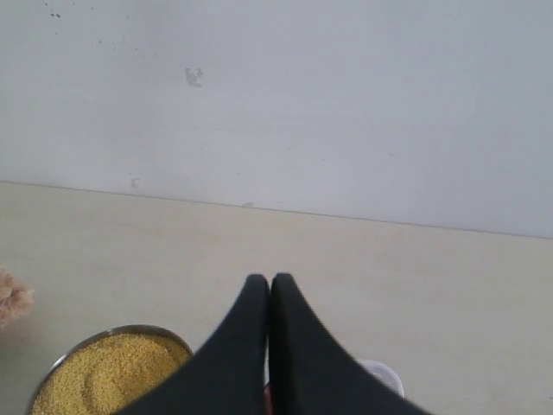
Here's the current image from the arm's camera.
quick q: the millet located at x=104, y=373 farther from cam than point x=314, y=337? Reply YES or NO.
YES
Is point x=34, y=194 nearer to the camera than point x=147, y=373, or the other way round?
Point x=147, y=373
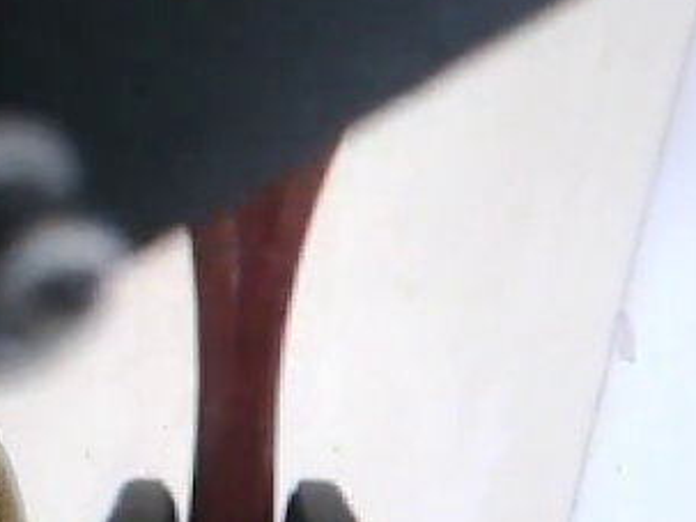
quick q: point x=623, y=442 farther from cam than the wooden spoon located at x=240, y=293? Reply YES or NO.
YES
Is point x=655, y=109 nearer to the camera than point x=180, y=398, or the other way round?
Point x=180, y=398
